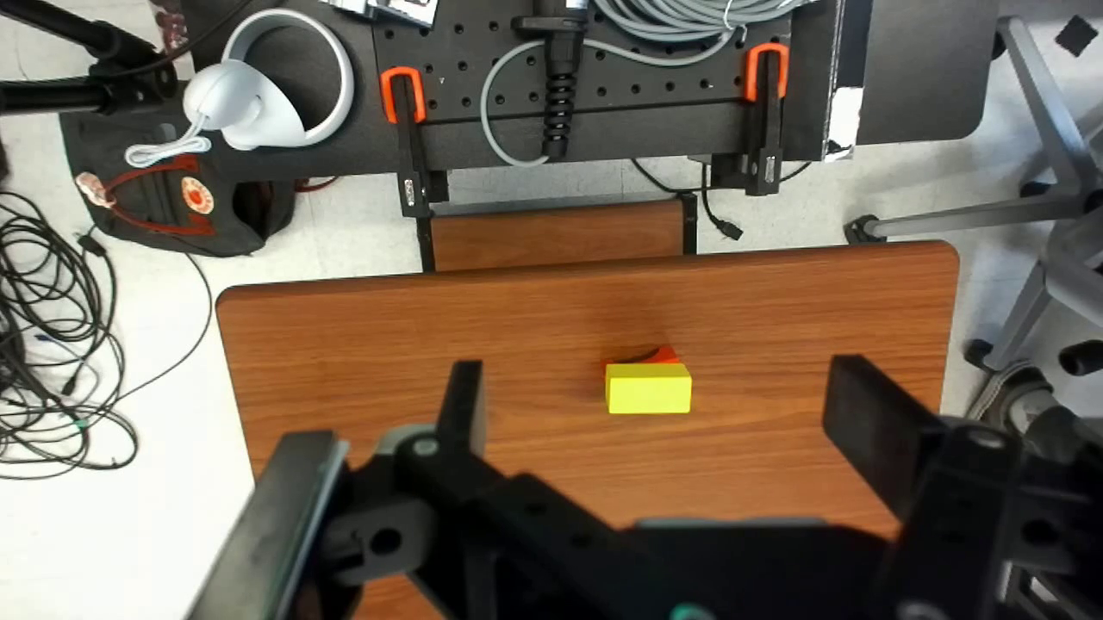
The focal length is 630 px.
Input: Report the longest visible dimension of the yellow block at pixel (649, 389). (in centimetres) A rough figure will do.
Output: 6 centimeters
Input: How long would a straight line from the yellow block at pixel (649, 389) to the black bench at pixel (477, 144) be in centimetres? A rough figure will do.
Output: 23 centimeters
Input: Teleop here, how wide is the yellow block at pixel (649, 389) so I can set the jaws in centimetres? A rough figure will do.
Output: 4 centimeters
